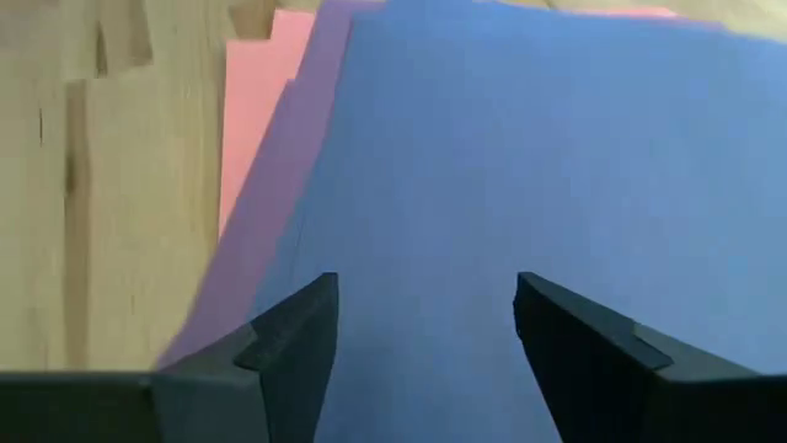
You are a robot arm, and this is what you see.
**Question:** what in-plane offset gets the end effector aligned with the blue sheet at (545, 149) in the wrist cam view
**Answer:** right by 5.6 cm, up by 2.5 cm

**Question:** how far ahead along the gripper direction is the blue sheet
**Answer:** 7.7 cm

